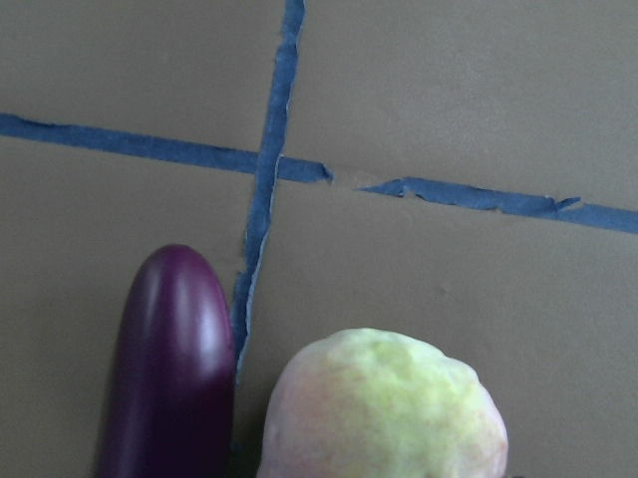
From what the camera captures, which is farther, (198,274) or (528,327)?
(528,327)

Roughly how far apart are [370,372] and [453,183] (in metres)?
0.11

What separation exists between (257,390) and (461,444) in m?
0.09

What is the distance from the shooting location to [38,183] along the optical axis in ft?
0.64

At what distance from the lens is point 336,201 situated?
0.649ft

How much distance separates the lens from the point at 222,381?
0.514 feet

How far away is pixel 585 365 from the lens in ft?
0.62

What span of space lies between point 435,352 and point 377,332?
18 millimetres

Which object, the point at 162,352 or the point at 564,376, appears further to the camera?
the point at 564,376

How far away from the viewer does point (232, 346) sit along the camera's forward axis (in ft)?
0.55

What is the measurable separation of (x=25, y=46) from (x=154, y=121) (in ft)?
0.23

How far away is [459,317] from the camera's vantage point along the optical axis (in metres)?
0.19

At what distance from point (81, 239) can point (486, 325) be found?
0.17 m

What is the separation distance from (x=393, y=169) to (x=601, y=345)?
4.47 inches

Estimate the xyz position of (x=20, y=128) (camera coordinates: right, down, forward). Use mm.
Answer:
(-129, -47, 198)

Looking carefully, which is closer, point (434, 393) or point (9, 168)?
point (434, 393)

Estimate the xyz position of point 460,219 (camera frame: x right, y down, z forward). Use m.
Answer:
(0.060, -0.008, 0.199)

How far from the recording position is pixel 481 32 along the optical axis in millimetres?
216

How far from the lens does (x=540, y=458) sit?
0.18 metres

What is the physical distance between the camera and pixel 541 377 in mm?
188

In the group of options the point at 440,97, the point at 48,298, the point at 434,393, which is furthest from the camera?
the point at 440,97

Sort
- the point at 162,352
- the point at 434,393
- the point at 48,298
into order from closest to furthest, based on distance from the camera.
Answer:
the point at 434,393, the point at 162,352, the point at 48,298

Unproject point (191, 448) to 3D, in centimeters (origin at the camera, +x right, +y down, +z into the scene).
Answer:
(-4.1, 6.7, 14.7)
